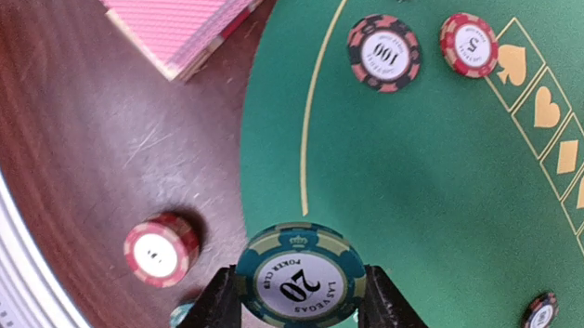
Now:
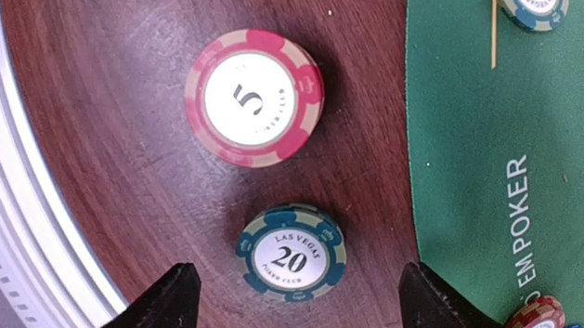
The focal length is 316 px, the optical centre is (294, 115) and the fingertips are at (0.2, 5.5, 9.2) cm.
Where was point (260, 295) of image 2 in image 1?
out of view
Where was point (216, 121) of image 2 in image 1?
[142, 265]
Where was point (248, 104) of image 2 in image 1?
[155, 258]
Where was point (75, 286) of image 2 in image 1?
out of view
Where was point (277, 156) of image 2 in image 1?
[173, 281]
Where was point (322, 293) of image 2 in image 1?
out of view
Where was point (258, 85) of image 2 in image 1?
[157, 249]
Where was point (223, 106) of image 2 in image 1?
[144, 258]
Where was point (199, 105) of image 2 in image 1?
[133, 258]
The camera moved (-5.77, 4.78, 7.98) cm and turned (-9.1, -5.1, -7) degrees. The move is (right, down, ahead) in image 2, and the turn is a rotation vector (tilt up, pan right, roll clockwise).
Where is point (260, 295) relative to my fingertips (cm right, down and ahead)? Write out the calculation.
Match in image 1: out of view, so can't triangulate
Depth ~ 12.1 cm
Right of the camera ~ -1.5 cm
Down from the camera ~ 7.8 cm
From the fingertips = (right, down, depth) - fingertips = (-1.5, 7.8, 12.1) - (0.2, 5.5, 9.2) = (-1.7, 2.3, 2.9) cm
Between the fingers? no
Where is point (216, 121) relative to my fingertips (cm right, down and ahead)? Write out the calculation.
Match in image 1: (142, 265)
Lens distortion: too large to triangulate
Depth ~ 8.9 cm
Right of the camera = (x - centre x) * depth / focal length = (216 - 294) * 8.9 / 316 = -2.2 cm
Down from the camera = (y - centre y) * depth / focal length = (121 - 115) * 8.9 / 316 = 0.2 cm
From the fingertips = (right, down, depth) - fingertips = (-2.2, 0.2, 8.9) - (0.2, 5.5, 9.2) = (-2.4, -5.3, -0.3) cm
Between the fingers? no
